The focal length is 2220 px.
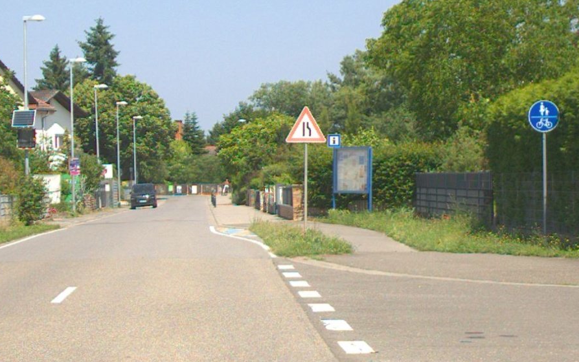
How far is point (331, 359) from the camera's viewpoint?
18499 mm

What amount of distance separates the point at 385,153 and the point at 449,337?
51193 mm

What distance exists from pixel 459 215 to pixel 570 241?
853 inches

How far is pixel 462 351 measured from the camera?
19.2 metres

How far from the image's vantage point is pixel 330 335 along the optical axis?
69.2ft

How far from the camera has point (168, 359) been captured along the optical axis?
18316 millimetres

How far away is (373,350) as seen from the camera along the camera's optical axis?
19478 mm

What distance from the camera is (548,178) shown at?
48.6m

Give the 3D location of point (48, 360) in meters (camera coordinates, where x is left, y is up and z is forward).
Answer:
(1.98, -1.46, 18.19)

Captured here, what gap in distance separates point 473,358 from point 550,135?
2865 centimetres

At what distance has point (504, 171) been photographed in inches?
2191

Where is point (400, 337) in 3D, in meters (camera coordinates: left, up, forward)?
(-1.05, -1.47, 20.98)

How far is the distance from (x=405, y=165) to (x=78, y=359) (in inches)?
2186

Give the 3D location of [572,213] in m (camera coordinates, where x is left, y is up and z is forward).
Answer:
(-5.69, -0.65, 44.87)

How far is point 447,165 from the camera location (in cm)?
7308

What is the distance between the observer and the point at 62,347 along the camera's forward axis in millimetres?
19713
